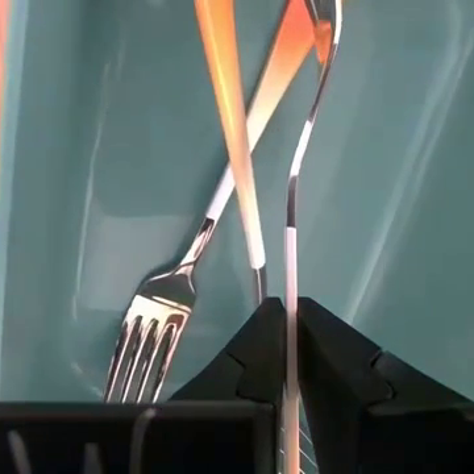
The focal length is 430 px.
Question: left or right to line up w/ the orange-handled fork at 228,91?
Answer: left

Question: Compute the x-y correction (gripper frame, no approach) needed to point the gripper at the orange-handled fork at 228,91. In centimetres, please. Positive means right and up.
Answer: [-1.7, 5.3]

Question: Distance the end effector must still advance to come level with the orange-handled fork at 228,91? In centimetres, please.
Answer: 2.0

